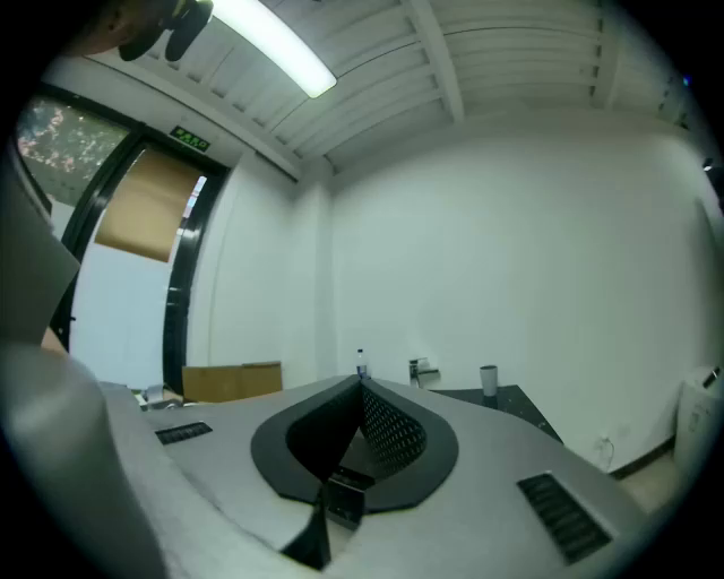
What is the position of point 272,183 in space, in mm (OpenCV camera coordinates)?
(-1058, -1260, 1707)

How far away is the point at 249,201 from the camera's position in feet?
4.777

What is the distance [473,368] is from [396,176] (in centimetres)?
163.3

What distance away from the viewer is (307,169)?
1.967 meters

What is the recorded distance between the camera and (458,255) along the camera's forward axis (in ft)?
3.328

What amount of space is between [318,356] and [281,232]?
1.340 meters

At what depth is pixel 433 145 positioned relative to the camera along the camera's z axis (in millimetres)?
1254

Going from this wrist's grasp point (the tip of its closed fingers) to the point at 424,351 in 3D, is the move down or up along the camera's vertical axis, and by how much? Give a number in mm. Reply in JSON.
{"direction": "down", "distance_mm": 336}

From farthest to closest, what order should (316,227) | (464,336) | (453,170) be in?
(316,227) → (453,170) → (464,336)

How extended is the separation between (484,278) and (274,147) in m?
2.512

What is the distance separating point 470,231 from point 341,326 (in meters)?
1.191

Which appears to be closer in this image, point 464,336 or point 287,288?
point 464,336

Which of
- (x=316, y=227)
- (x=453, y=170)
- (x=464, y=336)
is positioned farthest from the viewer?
(x=316, y=227)

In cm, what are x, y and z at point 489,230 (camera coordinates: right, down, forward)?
(83.1, -38.9, 92.9)

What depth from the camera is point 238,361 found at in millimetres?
1116

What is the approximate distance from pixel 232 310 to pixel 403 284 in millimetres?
1343

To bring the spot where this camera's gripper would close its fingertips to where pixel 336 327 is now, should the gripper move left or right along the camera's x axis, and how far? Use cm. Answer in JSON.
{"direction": "left", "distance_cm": 20.0}

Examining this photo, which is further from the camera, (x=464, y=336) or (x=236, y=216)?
(x=236, y=216)

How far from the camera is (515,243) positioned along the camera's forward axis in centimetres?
83.1

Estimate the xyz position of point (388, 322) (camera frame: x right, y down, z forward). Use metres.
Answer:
(0.191, 0.232, 1.179)

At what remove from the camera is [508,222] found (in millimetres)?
867

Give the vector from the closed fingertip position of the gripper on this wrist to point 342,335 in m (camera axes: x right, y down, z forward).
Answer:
(-0.149, 0.317, 1.253)

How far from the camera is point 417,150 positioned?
52.55 inches

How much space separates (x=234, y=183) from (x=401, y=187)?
1647 mm

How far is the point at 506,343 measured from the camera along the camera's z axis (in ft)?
2.538

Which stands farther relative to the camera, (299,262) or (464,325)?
(299,262)

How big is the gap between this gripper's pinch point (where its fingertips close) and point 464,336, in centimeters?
103.7
